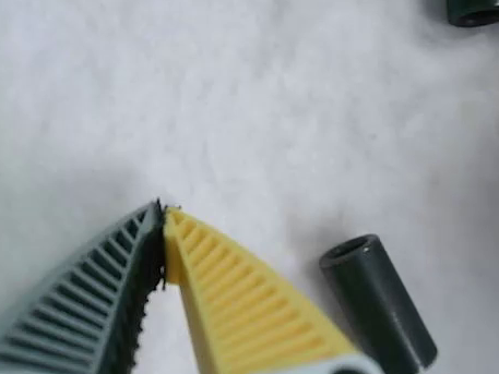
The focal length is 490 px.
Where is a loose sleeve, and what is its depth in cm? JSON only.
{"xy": [379, 306], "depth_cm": 12.8}
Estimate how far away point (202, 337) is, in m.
0.09
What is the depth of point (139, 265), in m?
0.11
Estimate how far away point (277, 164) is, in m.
0.15
